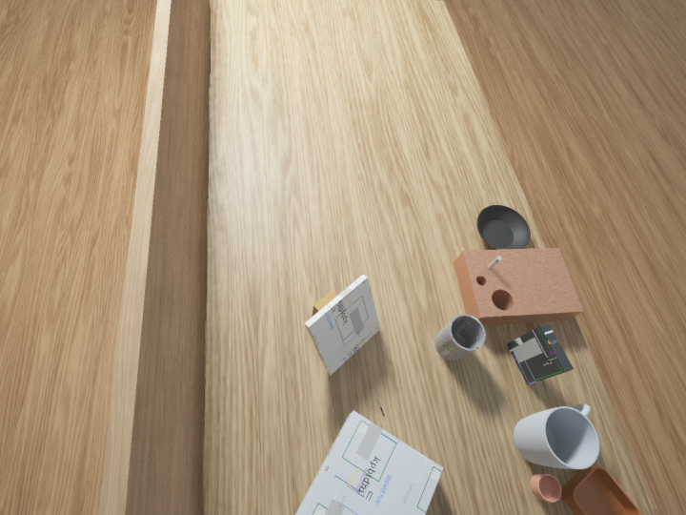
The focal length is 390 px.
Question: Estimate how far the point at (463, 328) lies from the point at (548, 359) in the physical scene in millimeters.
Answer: 134 millimeters.

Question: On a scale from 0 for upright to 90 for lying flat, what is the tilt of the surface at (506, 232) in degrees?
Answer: 89 deg.

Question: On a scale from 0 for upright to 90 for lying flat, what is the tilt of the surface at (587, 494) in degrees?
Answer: 90 deg.

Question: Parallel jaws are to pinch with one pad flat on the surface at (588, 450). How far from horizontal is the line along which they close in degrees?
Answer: 1 deg.

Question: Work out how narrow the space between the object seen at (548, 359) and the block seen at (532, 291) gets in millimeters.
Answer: 33 millimeters.

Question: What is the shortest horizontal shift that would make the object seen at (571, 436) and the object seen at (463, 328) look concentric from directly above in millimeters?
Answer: 194 millimeters.

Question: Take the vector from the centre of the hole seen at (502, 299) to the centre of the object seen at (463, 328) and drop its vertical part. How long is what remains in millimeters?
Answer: 110 millimeters.

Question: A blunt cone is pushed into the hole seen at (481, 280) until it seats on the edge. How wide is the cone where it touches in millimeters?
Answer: 19 millimeters.

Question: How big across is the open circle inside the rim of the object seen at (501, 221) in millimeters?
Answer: 108 millimeters.

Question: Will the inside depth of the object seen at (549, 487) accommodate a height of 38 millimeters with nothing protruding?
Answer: No.

